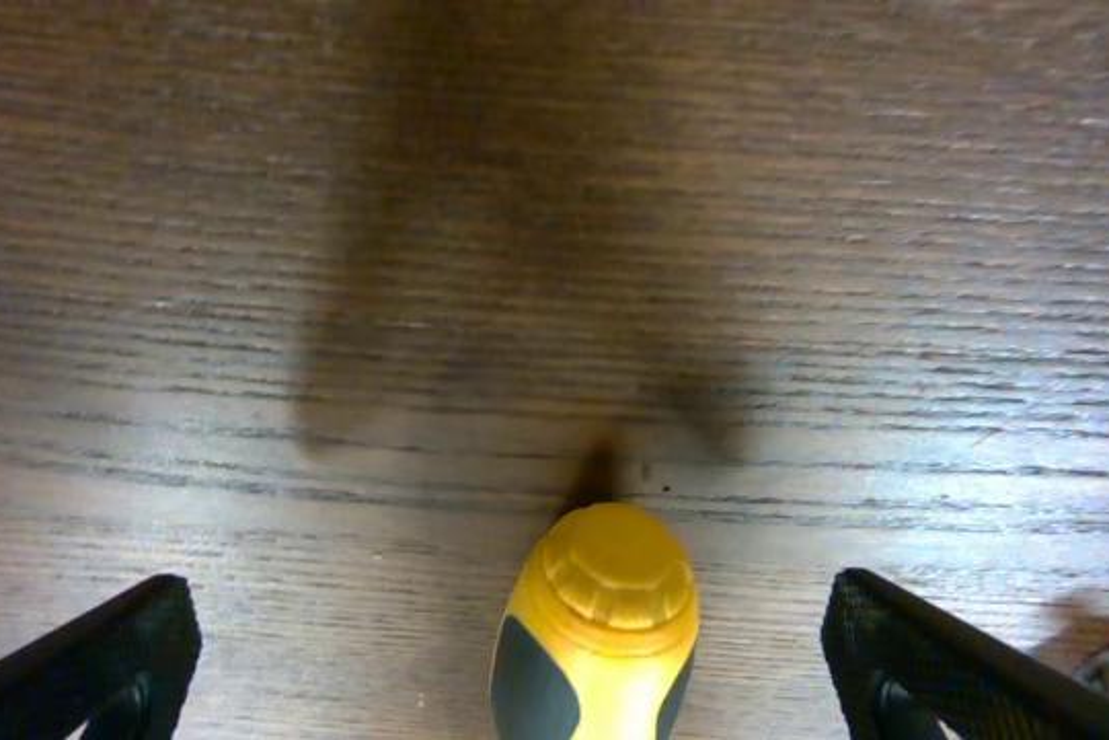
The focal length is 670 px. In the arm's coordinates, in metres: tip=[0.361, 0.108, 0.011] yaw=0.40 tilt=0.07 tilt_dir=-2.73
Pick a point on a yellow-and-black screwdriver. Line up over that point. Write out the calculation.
Yellow-and-black screwdriver: at (602, 613)
Going straight down, the gripper lands at: (509, 607)
Offset right in the picture ≈ 0.013 m
Offset up in the picture ≈ 0.005 m
Picture right, in the arm's axes = (cos(yaw), sin(yaw)) = (cos(0.40), sin(0.40)) = (0.921, 0.389)
Picture up, in the arm's axes = (-sin(yaw), cos(yaw)) = (-0.389, 0.921)
Move = offset right * picture right + offset up * picture up = 0.013 * (0.921, 0.389) + 0.005 * (-0.389, 0.921) = (0.010, 0.010) m
Target = tip + move = (0.361, 0.108) + (0.010, 0.010) = (0.371, 0.118) m
Distance to move = sqrt(0.010^2 + 0.010^2) = 0.014 m
Lined up already (within 0.02 m)? 0.014 < 0.02, so yes
